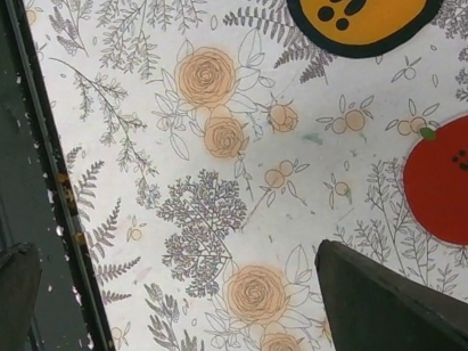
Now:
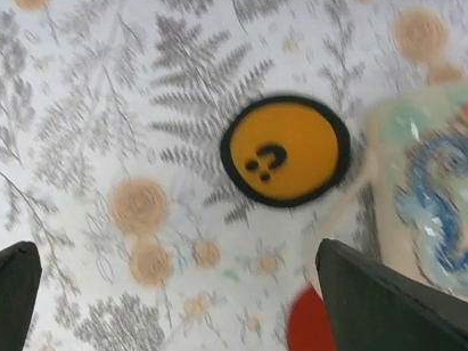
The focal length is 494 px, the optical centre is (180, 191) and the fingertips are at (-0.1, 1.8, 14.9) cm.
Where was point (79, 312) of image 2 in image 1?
[159, 193]
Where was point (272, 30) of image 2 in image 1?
out of view
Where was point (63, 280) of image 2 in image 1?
[140, 163]
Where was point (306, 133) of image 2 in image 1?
out of view
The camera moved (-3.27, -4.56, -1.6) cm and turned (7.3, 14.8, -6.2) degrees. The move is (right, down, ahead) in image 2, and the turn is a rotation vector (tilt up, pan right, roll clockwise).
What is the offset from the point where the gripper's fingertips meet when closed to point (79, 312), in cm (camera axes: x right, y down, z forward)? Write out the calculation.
In image 1: (159, 193)
Lens distortion: small
Without the rotation = (159, 193) rotated by (-7.3, -14.8, 6.2) degrees = (22, 248)
Disparity in y = 248 - 312 = -64 px
Pixels from centre = 248 - 191 = 57 px
Depth = (focal length * move down - pixels from centre * move ahead) / disparity = (494 * (-4.56) - 57 * (-1.6)) / (-64) = (-2252.64 - (-91.2)) / (-64) = -2161.44 / (-64) = 33.8 cm
Right of the camera = (x - centre x) * depth / focal length = (79 - 180) * 33.8 / 494 = -6.9 cm
Down from the camera = (y - centre y) * depth / focal length = (312 - 191) * 33.8 / 494 = 8.3 cm
Offset = (right, down, depth) - fingertips = (-6.9, 8.3, 33.8) - (-0.1, 1.8, 14.9) = (-6.8, 6.5, 18.9) cm
Between the fingers? no
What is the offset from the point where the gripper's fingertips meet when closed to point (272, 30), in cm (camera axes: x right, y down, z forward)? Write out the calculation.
In image 1: out of view, so can't triangulate
Depth ~ 35.6 cm
Right of the camera = (x - centre x) * depth / focal length = (272 - 180) * 35.6 / 494 = 6.6 cm
Down from the camera = (y - centre y) * depth / focal length = (30 - 191) * 35.6 / 494 = -11.6 cm
Offset = (right, down, depth) - fingertips = (6.6, -11.6, 35.6) - (-0.1, 1.8, 14.9) = (6.7, -13.4, 20.7) cm
Between the fingers? no
